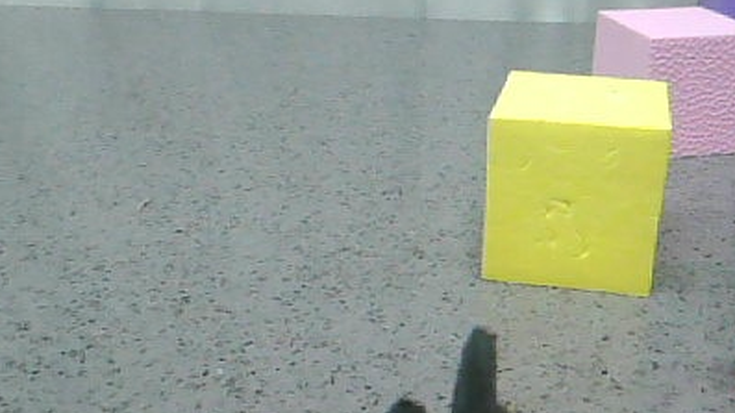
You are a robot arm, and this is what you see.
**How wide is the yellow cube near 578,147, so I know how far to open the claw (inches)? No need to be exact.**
roughly 2 inches

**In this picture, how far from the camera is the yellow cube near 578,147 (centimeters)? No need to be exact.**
roughly 30 centimeters

